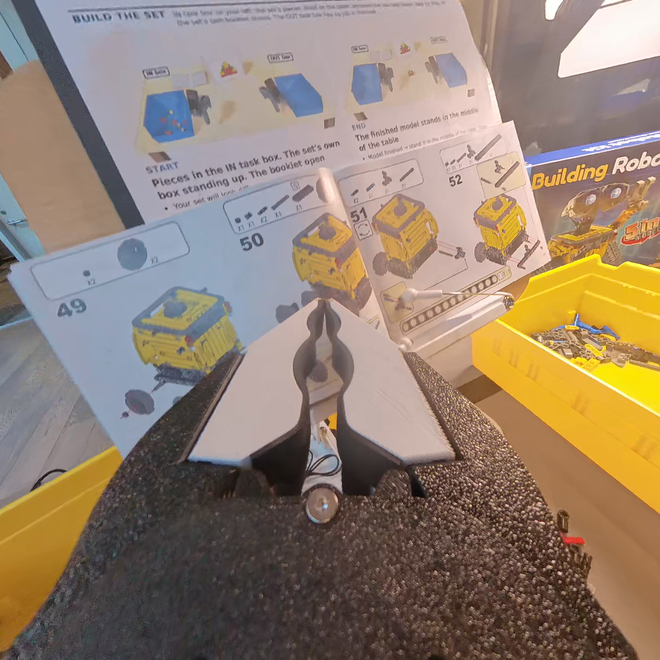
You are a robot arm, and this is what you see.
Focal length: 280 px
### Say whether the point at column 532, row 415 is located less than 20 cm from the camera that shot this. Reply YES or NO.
NO

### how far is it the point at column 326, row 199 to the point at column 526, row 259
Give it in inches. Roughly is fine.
About 8 in

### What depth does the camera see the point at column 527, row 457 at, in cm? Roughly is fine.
About 28 cm

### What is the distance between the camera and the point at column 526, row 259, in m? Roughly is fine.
About 0.24 m

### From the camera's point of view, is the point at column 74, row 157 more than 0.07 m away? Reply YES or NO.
YES

